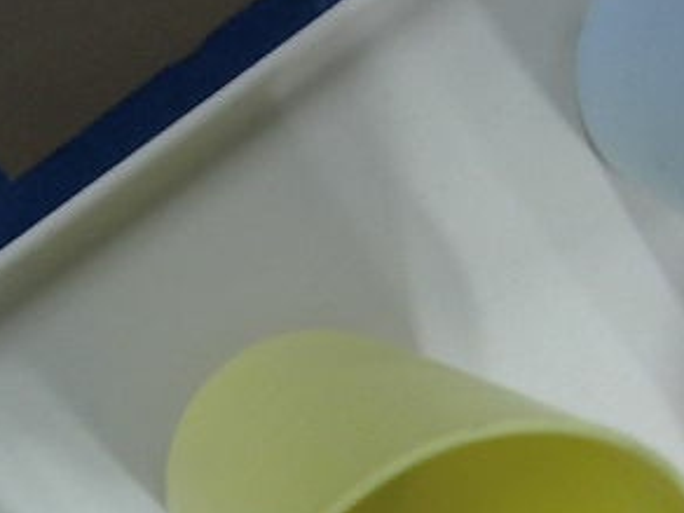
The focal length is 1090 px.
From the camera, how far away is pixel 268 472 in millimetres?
157

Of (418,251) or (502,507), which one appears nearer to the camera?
(502,507)

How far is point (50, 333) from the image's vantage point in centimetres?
20.2

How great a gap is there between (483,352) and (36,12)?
10.9 cm

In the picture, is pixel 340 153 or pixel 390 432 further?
pixel 340 153

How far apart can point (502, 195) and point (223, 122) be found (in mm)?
58

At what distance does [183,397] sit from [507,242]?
0.234 ft

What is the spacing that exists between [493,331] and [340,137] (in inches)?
2.04

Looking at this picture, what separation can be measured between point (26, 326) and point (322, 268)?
0.057 m

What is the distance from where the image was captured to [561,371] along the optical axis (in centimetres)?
23.0

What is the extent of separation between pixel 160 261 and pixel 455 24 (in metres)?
0.072

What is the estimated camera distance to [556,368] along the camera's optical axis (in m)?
0.229

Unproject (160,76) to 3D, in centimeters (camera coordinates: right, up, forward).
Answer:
(-3.3, 3.3, 20.0)

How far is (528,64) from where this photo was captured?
21.3cm

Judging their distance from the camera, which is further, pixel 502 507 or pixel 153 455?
pixel 153 455

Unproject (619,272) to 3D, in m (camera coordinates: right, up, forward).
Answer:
(0.057, -0.003, 0.228)

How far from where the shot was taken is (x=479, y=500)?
192mm

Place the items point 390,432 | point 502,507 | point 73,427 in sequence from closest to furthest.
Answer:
point 390,432 → point 502,507 → point 73,427

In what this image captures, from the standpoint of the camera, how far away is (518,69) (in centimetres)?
21.3

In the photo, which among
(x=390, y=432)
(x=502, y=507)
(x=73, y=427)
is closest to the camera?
(x=390, y=432)

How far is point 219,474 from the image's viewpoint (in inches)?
6.83

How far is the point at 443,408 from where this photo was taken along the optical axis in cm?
15.6

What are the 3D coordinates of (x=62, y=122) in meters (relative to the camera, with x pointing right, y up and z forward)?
(-0.051, 0.024, 0.197)
